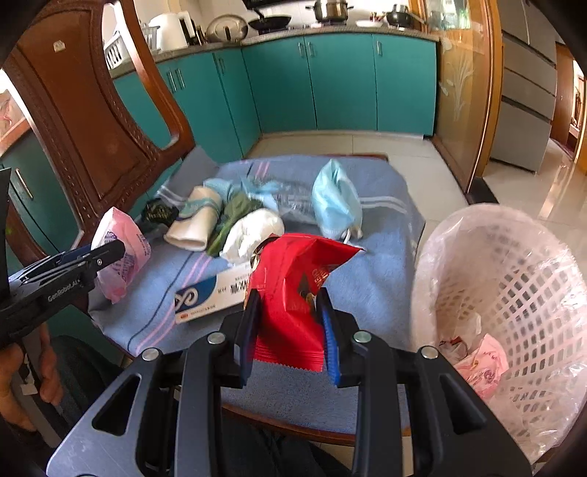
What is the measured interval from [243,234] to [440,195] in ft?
3.489

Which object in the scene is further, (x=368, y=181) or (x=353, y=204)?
(x=368, y=181)

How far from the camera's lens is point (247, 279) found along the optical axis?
8.27 inches

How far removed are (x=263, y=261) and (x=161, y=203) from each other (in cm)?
29.0

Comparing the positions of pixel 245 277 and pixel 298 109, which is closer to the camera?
pixel 245 277

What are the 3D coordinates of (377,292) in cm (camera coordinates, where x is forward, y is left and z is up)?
(19.7, -8.1, -5.1)

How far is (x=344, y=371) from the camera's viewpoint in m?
0.063

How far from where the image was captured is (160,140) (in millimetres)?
682

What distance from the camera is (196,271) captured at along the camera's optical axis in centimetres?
26.2

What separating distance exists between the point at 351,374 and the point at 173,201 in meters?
0.429

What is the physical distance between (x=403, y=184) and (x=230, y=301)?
297 mm

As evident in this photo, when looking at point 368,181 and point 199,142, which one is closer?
point 368,181

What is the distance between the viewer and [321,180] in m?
0.237

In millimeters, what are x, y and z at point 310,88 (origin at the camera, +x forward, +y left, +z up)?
(1251, -124, 982)

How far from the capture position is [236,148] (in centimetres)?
126.6

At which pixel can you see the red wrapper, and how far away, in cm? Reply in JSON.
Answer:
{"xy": [294, 290], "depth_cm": 10.3}

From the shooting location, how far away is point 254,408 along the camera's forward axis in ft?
0.462

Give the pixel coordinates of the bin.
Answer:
[514, 294]

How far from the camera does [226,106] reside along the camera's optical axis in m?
1.083
